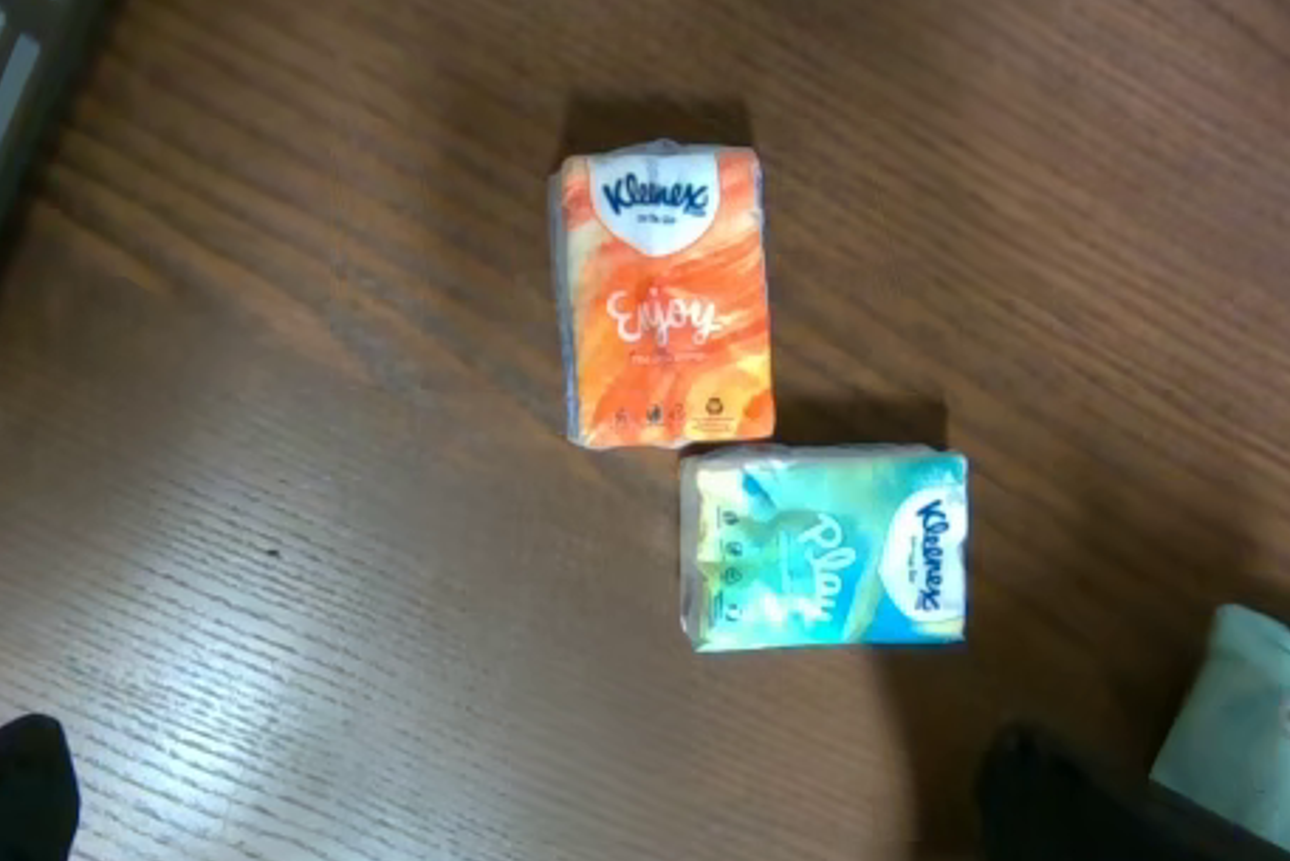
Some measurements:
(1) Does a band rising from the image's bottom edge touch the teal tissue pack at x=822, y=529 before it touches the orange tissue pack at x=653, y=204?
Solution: yes
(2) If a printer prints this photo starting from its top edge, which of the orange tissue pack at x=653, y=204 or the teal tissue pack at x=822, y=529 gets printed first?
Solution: the orange tissue pack
